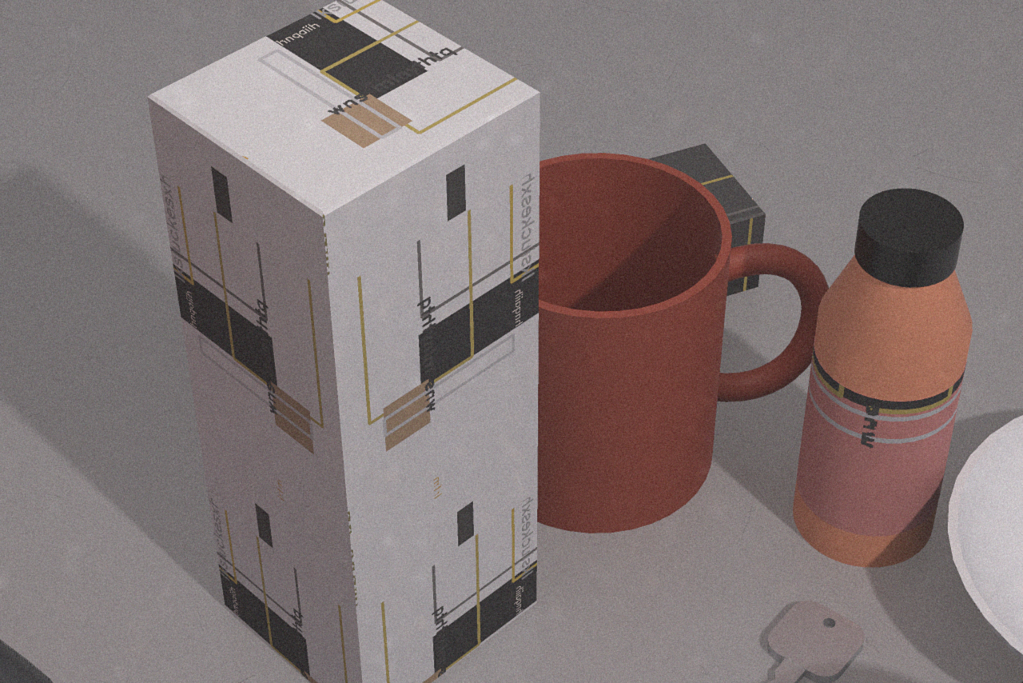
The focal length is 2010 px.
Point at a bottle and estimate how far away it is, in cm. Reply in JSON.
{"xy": [885, 385], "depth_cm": 59.6}
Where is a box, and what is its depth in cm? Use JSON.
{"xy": [361, 336], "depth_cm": 50.3}
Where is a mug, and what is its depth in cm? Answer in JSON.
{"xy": [647, 360], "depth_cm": 61.2}
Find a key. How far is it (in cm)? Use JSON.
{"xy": [814, 644], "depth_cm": 62.1}
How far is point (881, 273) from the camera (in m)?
0.580
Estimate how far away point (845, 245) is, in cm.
77.0
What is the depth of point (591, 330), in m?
0.601
